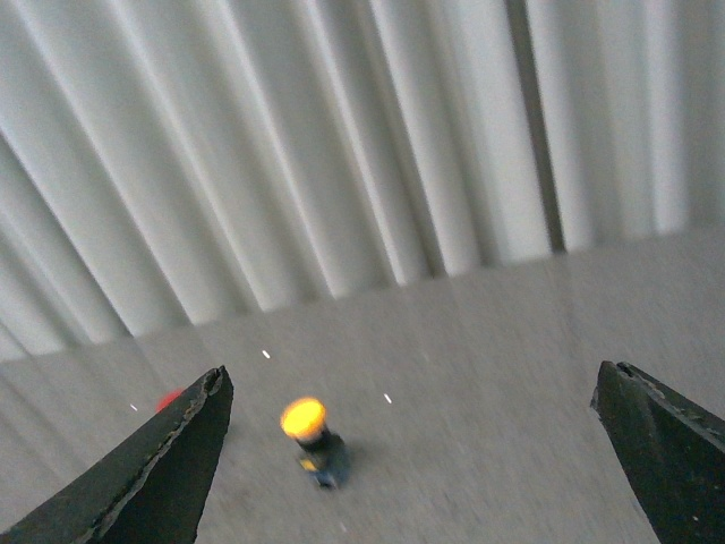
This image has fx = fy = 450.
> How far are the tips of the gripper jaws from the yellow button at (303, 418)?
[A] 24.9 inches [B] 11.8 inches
B
